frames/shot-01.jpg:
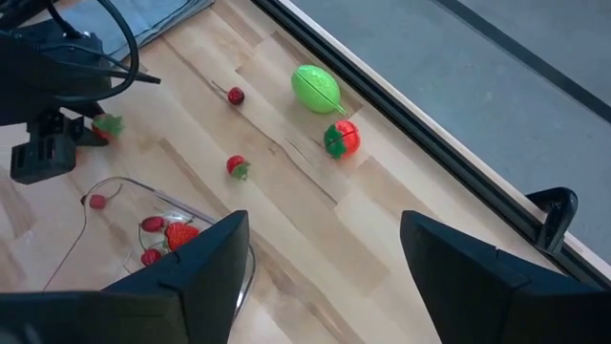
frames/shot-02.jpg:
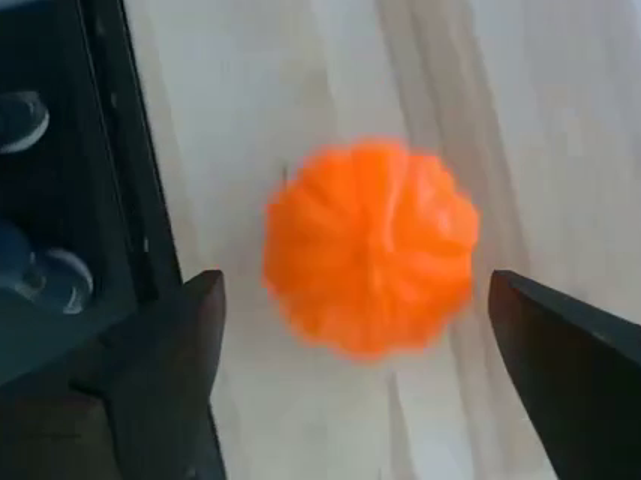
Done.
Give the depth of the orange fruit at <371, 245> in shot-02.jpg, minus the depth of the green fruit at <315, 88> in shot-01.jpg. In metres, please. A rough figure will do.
-0.27 m

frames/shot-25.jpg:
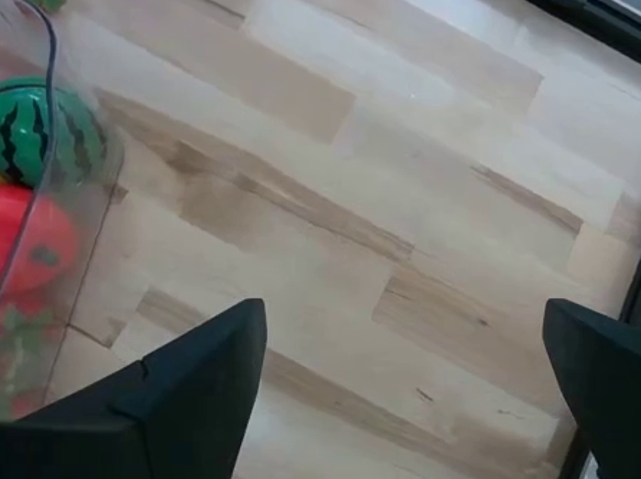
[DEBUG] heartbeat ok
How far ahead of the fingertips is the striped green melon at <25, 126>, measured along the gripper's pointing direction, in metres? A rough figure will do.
0.15 m

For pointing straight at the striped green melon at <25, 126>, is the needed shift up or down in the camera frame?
Up

